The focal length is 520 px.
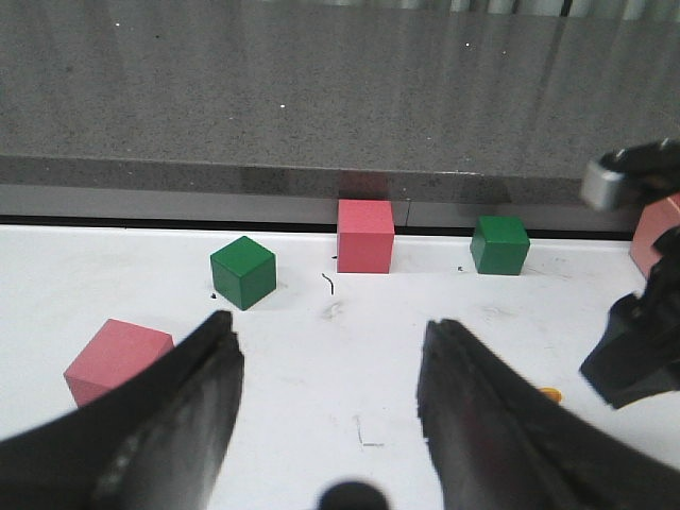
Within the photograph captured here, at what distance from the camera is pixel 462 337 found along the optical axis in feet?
0.340

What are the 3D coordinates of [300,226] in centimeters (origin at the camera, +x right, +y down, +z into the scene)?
(-5.0, -0.5, 64.7)

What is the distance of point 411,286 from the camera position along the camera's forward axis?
1.901ft

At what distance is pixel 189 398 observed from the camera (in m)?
0.084

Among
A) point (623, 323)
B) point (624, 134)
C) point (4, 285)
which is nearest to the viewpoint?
point (623, 323)

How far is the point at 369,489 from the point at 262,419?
105 mm

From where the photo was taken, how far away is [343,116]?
2.247 feet

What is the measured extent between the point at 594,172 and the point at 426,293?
11.90 inches

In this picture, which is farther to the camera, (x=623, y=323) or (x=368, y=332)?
(x=368, y=332)

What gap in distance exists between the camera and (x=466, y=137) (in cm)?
65.5

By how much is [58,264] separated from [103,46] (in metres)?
0.418

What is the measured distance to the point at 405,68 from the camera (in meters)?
0.821

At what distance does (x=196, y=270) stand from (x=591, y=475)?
553mm

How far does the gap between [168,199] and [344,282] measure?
23.1 cm

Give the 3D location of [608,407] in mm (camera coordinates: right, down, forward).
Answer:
(240, 158, 471)

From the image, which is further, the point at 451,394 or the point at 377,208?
the point at 377,208

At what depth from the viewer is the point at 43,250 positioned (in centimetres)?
59.8

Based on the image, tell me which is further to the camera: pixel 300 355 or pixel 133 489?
pixel 300 355

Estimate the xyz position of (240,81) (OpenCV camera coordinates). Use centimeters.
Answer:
(-14.4, -21.5, 75.2)

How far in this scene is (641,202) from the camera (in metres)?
0.281

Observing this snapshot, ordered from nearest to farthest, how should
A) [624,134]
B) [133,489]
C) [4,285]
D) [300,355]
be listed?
[133,489] < [300,355] < [4,285] < [624,134]

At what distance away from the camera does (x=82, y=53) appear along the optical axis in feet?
2.626

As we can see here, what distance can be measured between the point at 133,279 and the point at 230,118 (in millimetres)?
235
